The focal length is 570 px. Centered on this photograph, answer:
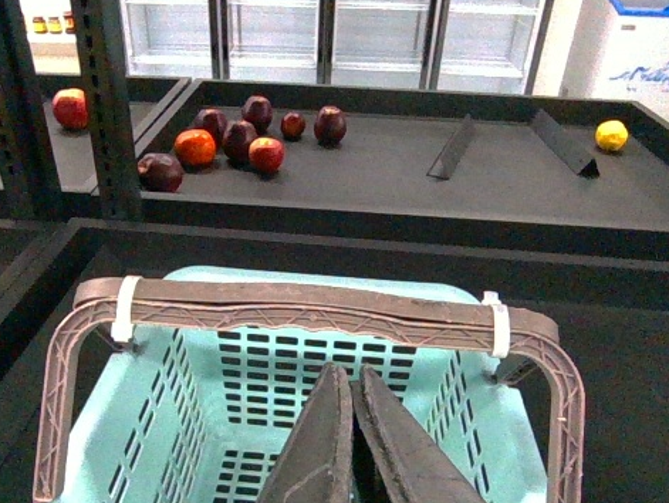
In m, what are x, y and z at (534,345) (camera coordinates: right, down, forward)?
(0.104, 0.049, 0.301)

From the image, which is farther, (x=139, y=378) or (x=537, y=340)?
(x=139, y=378)

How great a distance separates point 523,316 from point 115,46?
25.61 inches

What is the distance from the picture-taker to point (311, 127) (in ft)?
4.878

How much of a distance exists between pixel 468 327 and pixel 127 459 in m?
0.253

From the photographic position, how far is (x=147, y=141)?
44.99 inches

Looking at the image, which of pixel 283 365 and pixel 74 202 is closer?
pixel 283 365

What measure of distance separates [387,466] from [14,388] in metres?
0.667

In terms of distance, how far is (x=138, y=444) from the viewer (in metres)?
0.405

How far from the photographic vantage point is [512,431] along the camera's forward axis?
37.3 cm

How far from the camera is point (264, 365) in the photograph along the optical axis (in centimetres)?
55.1

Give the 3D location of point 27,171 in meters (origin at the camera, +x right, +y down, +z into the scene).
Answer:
(-0.462, -0.121, 0.822)

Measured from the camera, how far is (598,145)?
4.717 ft

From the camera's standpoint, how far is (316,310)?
29.9 cm

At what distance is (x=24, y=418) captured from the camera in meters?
0.580

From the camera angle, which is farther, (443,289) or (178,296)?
(443,289)

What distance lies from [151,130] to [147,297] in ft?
3.230

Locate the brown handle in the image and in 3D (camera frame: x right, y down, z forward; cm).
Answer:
(308, 310), at (-1.4, 3.1, 29.9)
